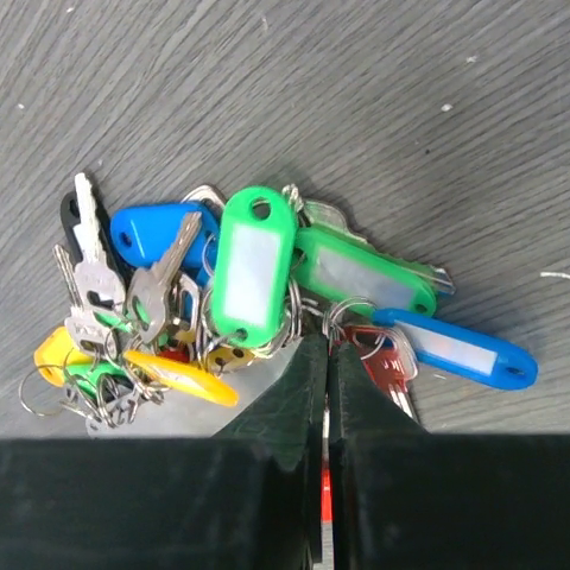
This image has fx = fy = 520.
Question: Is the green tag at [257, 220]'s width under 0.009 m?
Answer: No

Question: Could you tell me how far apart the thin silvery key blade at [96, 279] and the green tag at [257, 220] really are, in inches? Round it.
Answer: 3 in

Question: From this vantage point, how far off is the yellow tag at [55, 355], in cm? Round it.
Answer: 23 cm

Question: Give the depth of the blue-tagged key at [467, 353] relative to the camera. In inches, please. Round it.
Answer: 5 in

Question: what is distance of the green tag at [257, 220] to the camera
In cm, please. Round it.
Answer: 14 cm

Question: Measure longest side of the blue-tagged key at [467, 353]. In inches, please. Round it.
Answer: 2 in

